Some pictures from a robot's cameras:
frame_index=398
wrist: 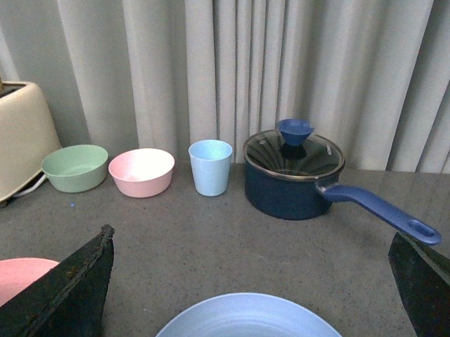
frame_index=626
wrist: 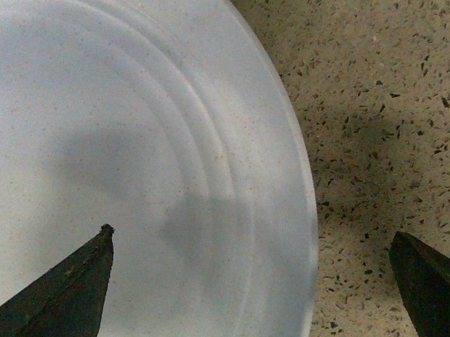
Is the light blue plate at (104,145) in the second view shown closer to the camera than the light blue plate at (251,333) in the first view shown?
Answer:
Yes
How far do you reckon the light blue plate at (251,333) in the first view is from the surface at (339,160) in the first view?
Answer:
0.308 metres
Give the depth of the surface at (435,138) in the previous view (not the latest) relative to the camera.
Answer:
0.650 metres
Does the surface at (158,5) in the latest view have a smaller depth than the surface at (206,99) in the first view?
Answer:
Yes
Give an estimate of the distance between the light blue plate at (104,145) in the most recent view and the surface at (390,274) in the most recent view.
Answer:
0.113 metres
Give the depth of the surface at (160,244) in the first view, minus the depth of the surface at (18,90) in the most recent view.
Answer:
0.373 metres
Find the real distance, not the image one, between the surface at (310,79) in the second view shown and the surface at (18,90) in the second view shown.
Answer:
0.108 metres
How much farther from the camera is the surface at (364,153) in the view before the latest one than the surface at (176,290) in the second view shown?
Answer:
0.576 metres
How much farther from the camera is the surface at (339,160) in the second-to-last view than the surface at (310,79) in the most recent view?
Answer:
0.415 metres
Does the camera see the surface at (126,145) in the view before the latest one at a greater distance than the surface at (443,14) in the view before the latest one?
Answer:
Yes
